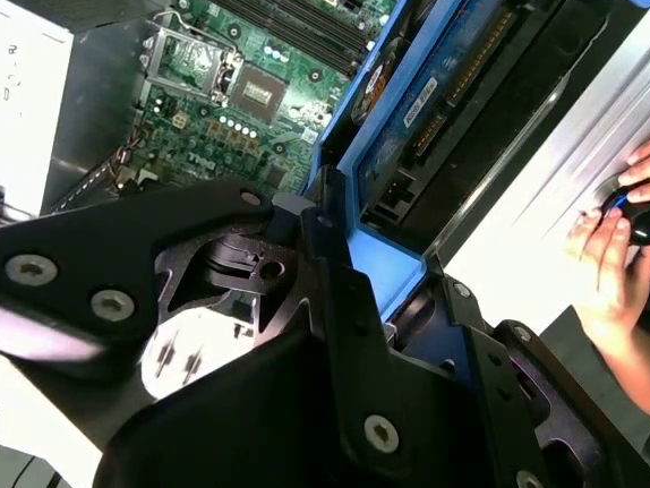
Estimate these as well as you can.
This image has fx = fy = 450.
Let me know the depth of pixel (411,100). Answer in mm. Around 141 mm.
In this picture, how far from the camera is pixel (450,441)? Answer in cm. Estimated at 7.7 cm.
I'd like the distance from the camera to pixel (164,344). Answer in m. I'd estimate 0.572 m.
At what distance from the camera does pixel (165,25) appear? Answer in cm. I'd estimate 36.2 cm.
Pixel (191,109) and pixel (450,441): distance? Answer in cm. Close to 38.8 cm.
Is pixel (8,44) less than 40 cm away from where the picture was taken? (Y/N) Y
